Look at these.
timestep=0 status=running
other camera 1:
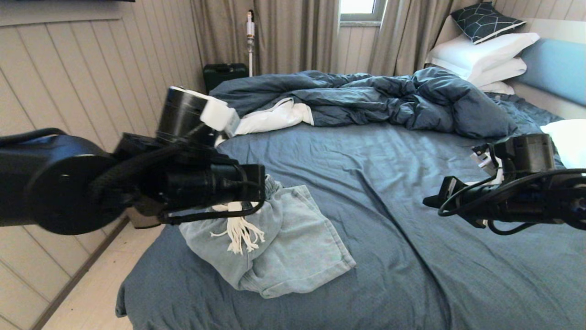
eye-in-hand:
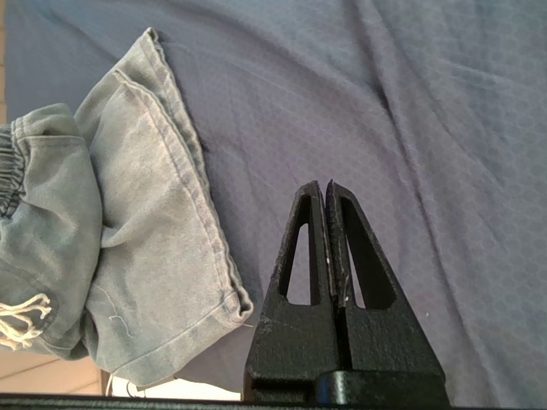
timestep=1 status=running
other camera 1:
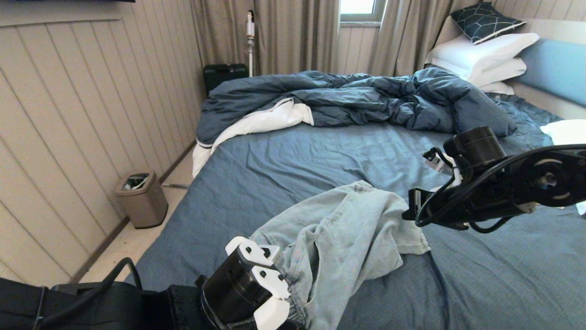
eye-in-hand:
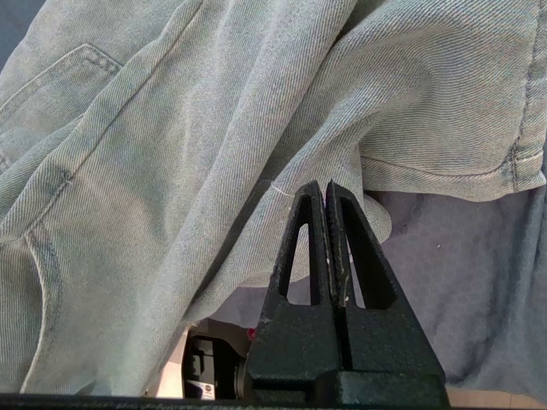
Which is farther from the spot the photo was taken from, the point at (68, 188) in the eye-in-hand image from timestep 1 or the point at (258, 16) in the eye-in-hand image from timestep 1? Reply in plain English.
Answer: The point at (68, 188) in the eye-in-hand image from timestep 1, I'd say.
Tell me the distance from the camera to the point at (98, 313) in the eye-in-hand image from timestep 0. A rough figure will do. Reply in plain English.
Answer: 39 centimetres from the camera.
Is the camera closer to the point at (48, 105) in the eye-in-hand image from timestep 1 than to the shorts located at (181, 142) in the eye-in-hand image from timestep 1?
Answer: no
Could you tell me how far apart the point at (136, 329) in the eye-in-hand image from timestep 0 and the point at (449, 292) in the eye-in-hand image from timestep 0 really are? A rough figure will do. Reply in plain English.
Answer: They're about 30 centimetres apart.
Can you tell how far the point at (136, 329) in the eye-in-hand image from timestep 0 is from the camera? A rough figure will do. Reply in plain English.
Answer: 38 centimetres or so.
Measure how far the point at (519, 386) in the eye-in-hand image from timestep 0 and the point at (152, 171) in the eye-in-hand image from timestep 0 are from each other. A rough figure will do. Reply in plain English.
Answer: It's about 33 centimetres.
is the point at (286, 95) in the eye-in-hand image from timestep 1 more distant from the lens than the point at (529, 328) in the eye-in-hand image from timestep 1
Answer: no
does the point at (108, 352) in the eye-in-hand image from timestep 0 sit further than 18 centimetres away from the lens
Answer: yes
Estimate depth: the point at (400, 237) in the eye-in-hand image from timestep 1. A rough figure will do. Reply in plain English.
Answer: Depth: 24 centimetres.
